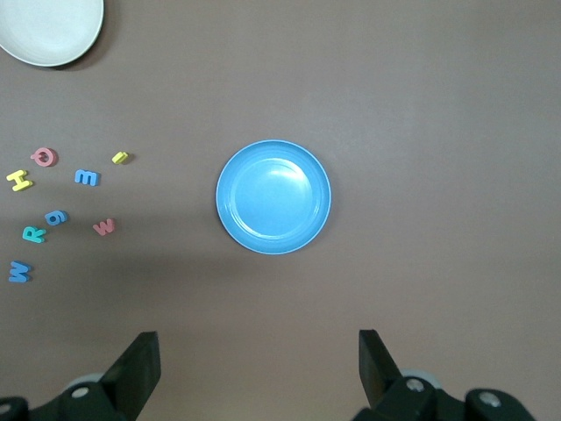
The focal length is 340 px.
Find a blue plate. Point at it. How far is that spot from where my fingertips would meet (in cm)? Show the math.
Where the fingertips would meet: at (259, 335), depth ≈ 16.4 cm
Blue plate: at (273, 190), depth ≈ 60.3 cm
Ahead = object depth − fingertip depth = 60.3 − 16.4 = 43.9 cm
Right of the fingertips ≈ -0.4 cm
Down from the fingertips ≈ -9.7 cm
Straight-line distance = √(ahead² + right² + down²) = √(43.9² + (-0.4)² + (-9.7)²) = 45.0 cm
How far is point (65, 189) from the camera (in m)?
0.603
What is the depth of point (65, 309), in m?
0.629
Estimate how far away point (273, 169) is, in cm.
59.9
